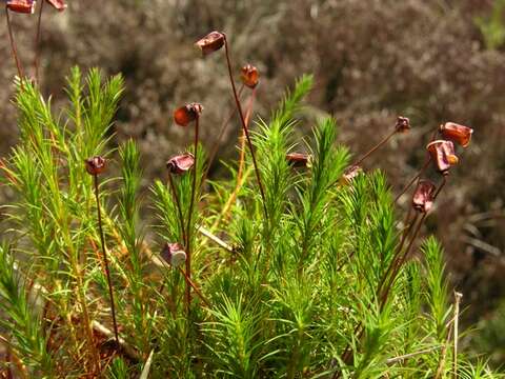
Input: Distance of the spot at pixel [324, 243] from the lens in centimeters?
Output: 17.1 centimetres
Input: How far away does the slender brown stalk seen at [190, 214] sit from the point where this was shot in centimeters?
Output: 16.2 centimetres
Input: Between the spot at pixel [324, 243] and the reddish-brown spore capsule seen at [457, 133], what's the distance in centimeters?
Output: 2.6 centimetres
